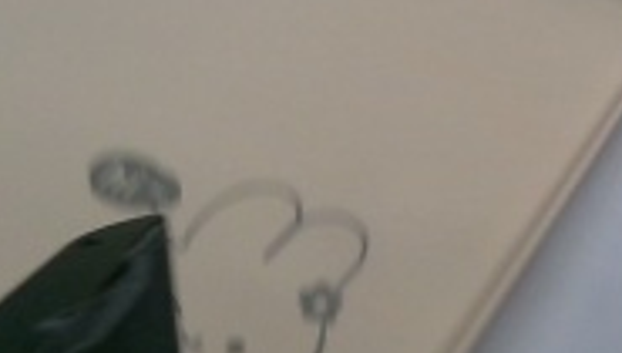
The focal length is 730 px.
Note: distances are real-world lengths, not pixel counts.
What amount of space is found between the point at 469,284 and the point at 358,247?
0.033m

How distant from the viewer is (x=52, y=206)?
22.8 cm

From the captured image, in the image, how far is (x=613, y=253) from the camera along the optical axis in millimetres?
194

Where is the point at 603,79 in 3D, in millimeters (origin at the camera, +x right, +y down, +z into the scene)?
(102, -34, 246)

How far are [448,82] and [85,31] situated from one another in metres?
0.139

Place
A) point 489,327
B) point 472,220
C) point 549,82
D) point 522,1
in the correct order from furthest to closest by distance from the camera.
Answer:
point 522,1
point 549,82
point 472,220
point 489,327

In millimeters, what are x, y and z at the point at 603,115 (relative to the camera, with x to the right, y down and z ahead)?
(97, -20, 232)

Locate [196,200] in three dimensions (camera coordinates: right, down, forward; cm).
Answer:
(-3.3, 0.7, 22.3)

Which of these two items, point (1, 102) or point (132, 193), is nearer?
point (132, 193)

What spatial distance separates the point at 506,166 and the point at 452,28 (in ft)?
0.243

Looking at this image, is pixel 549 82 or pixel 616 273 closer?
pixel 616 273

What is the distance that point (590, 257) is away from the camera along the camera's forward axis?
0.194 metres

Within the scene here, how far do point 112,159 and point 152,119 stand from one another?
0.067 feet

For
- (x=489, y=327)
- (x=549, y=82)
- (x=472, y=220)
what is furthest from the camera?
(x=549, y=82)

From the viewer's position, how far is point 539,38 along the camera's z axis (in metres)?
0.264

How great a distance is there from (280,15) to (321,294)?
0.433 feet

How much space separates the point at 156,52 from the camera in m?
0.278

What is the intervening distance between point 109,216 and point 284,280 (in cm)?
5.8

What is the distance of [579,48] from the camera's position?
25.8 centimetres

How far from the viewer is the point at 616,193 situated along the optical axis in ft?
0.687

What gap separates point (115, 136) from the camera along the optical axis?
247 mm

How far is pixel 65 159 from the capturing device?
0.795 ft

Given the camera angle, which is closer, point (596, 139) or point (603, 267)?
point (603, 267)
